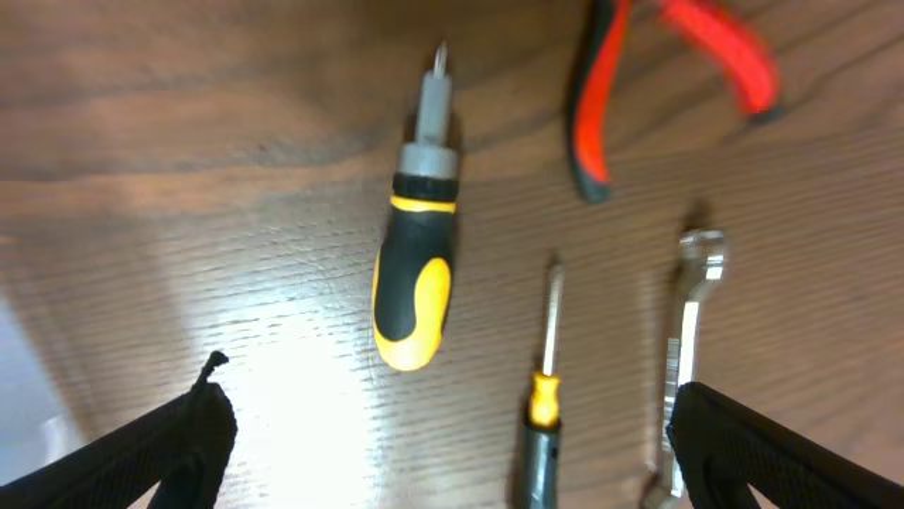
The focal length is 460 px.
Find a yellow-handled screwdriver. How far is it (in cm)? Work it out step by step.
Position in the image: (413, 273)
Opposite edges: (399, 369), (446, 46)
Size in pixels = √((446 - 399)² + (369 - 46)²) = 326 px
True size ≈ 12.3 cm
Distance from the camera = focal length × true size / size in pixels = 460 × 12.3 / 326 = 17.4 cm
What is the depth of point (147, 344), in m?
0.19
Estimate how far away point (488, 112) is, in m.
0.18
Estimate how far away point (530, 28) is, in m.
0.17
